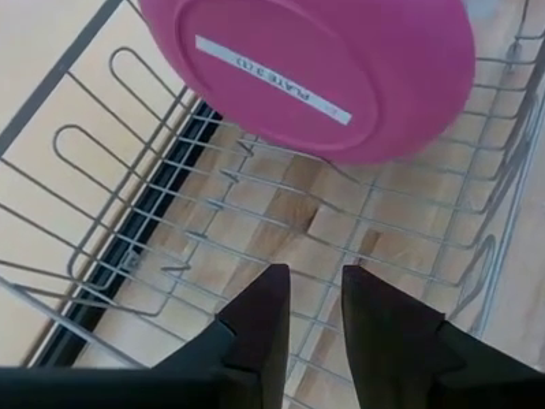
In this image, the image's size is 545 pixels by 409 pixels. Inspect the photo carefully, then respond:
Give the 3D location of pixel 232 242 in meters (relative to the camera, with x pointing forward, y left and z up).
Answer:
(0.370, 0.033, -0.032)

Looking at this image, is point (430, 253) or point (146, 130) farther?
point (146, 130)

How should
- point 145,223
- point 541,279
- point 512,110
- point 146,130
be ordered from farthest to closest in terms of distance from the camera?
point 146,130
point 145,223
point 512,110
point 541,279

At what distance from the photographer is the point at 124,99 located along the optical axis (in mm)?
521

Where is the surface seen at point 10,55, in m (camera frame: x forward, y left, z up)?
(0.706, 0.418, 0.237)

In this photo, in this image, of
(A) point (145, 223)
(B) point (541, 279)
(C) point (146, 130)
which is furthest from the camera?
(C) point (146, 130)

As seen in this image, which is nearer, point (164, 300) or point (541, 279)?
point (541, 279)

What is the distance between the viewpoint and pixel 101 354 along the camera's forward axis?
361 mm

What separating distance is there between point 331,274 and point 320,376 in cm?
7.3

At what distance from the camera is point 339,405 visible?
0.284m

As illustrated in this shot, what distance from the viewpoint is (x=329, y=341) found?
305 mm

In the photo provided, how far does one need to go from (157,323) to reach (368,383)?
0.303 metres

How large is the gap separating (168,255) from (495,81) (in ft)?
1.019

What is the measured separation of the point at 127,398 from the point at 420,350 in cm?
4.4

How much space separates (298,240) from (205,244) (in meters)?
0.082

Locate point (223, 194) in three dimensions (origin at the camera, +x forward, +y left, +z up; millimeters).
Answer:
(397, 44, 8)

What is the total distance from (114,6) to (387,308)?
1.176 ft

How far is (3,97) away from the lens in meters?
0.645

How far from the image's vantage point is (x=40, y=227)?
44.6 centimetres

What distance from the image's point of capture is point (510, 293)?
0.923 feet

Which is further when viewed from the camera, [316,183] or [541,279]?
[316,183]

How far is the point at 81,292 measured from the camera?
1.285 feet

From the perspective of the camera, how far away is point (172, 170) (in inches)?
16.65
